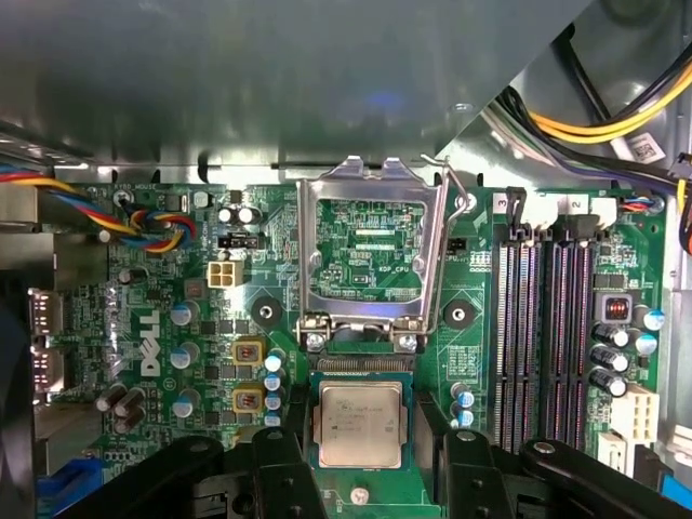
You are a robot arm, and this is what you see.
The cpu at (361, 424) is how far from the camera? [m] About 0.157 m
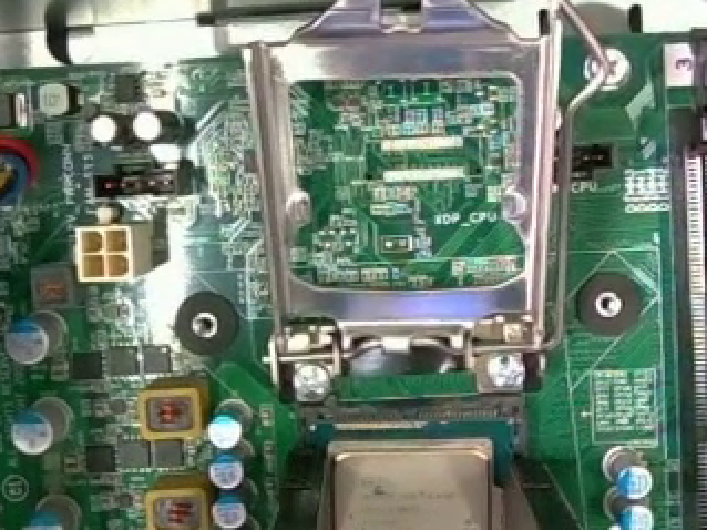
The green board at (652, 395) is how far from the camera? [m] About 0.165 m
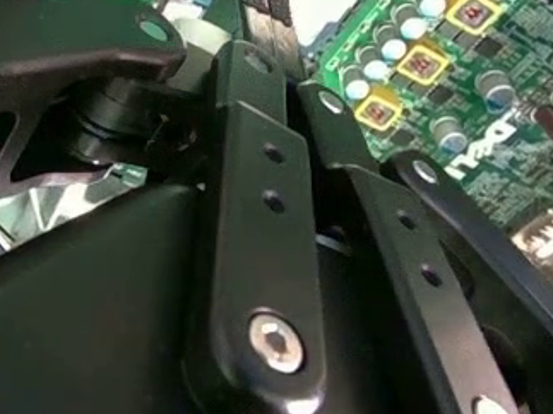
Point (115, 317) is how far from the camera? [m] About 0.068 m
